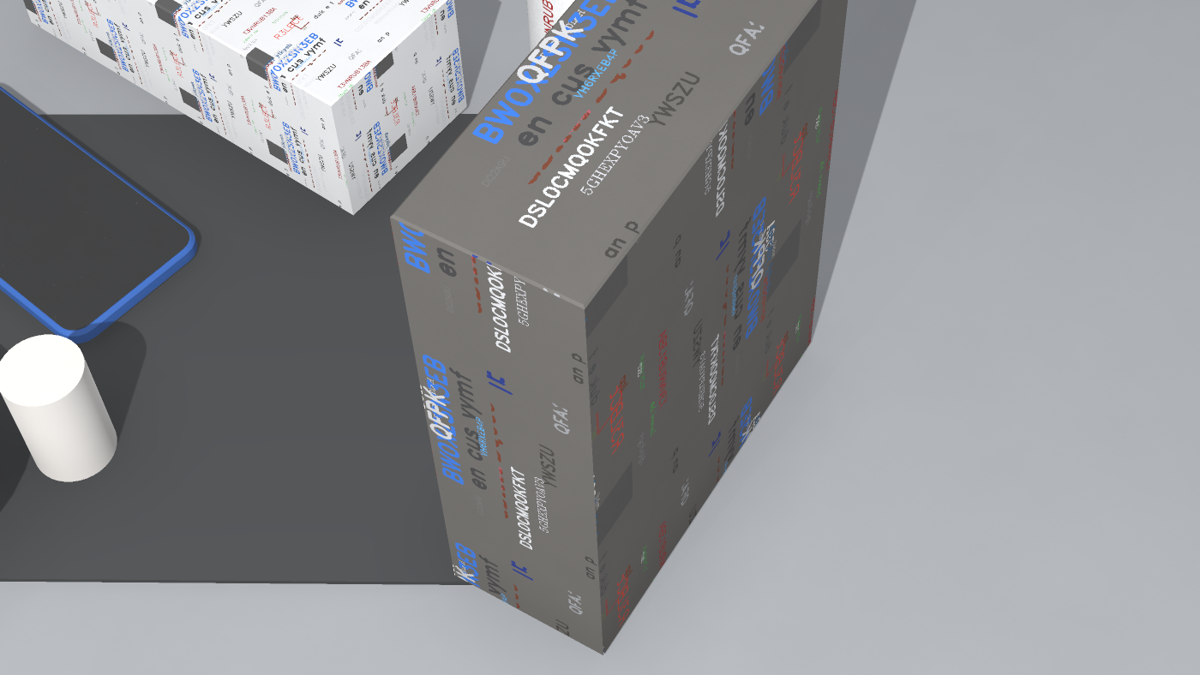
closest between the box at (617, 288) and the spot at (325, 358) ... The box at (617, 288)
lens-to-cylinder at (57, 408) distance ... 70.8 centimeters
the spot at (69, 471) depth estimate ... 74.0 centimeters
line length the box at (617, 288) to the cylinder at (57, 408) ... 26.7 centimeters
3D distance between the spot at (397, 318) and the spot at (1110, 113) ... 32.7 centimeters
the spot at (32, 247) depth from viewpoint ... 80.4 centimeters
